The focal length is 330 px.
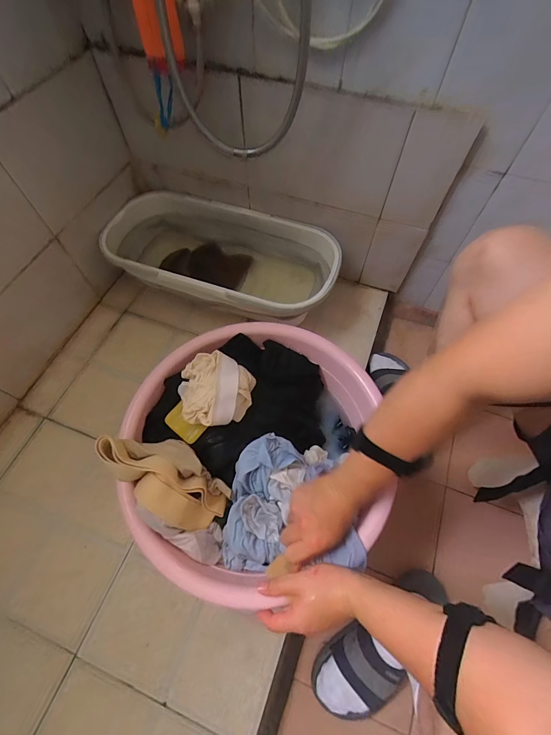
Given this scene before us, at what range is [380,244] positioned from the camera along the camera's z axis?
74.7 cm

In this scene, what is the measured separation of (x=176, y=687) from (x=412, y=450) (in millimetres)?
513

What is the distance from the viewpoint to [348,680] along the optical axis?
51.4 cm

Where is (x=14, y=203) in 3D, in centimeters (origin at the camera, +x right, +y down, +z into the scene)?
(-44.8, -28.3, 56.3)

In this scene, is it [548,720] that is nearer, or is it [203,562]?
[548,720]

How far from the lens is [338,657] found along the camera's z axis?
1.728ft

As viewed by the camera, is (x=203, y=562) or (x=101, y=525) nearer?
(x=203, y=562)

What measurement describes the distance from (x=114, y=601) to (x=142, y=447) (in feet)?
0.95

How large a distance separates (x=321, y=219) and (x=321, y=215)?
0.01 metres

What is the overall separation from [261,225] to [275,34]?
0.36 meters

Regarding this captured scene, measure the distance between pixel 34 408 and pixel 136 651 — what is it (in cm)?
49.1

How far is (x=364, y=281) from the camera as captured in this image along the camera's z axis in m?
0.86

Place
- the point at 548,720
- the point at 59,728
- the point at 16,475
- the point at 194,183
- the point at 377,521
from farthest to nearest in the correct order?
the point at 194,183 → the point at 16,475 → the point at 59,728 → the point at 377,521 → the point at 548,720

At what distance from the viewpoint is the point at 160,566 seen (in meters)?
0.42

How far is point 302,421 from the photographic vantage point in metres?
0.55

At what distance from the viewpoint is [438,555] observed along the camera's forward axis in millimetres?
636

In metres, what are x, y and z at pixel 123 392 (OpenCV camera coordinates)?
(-0.329, 0.055, 0.710)

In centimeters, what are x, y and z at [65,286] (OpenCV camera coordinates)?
(-44.5, -17.2, 69.5)

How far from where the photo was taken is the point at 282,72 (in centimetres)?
51.2

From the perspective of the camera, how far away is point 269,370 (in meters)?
0.56

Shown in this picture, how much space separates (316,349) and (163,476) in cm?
32.2

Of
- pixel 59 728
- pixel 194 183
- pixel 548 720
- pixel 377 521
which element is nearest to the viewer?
pixel 548 720

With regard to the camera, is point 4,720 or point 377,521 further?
point 4,720
